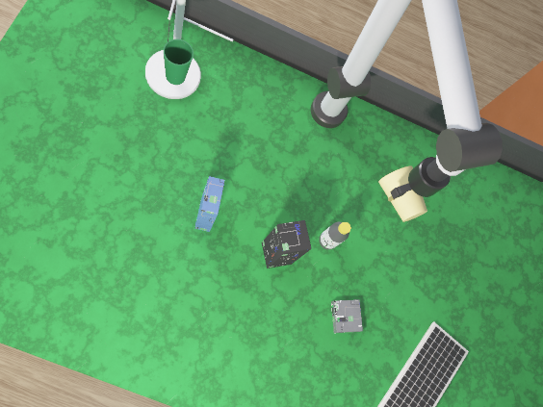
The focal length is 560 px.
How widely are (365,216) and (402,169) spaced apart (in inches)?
13.32

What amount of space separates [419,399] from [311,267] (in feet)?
1.503

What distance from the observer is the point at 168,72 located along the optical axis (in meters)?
1.253

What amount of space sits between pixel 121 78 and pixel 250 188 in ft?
1.579

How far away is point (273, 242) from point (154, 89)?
573 millimetres

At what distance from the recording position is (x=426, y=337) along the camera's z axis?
5.076 ft

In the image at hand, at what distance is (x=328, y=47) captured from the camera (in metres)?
1.649

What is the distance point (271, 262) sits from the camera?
145.6 centimetres

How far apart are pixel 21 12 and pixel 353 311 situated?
4.093 feet

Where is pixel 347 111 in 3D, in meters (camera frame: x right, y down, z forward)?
(0.230, -0.280, 1.686)

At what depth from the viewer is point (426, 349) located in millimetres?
1534

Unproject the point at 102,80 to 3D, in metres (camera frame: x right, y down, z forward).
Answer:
(-0.475, -0.347, 1.577)

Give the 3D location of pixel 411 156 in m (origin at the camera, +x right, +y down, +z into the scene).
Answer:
(0.438, -0.147, 1.730)

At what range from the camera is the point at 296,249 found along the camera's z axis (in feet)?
4.415

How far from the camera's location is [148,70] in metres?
1.602

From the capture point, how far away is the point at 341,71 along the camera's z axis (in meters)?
1.492

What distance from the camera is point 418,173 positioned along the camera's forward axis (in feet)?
3.970
